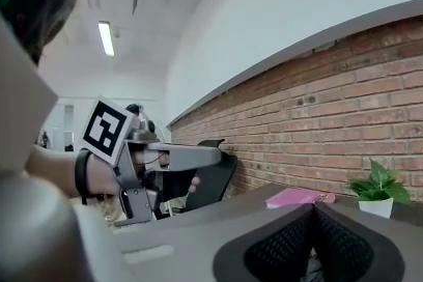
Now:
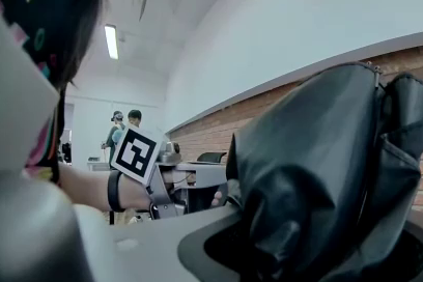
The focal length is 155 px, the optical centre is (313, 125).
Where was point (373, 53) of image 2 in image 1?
[373, 23]
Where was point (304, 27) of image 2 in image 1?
[299, 1]
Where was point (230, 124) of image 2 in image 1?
[228, 110]
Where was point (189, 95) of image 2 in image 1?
[186, 85]
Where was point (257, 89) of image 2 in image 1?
[253, 70]
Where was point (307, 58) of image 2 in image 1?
[302, 32]
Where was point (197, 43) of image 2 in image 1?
[193, 31]
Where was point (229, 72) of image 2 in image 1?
[224, 55]
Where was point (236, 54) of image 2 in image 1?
[231, 36]
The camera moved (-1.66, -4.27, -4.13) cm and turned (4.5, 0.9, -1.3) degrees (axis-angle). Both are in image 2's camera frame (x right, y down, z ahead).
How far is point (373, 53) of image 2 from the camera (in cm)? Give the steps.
Match in image 1: (373, 23)
Lens distortion: too large to triangulate
Depth by eye ≈ 54.7 cm
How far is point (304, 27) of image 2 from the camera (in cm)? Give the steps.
Match in image 1: (299, 1)
Lens distortion: too large to triangulate
Depth by eye ≈ 66.2 cm
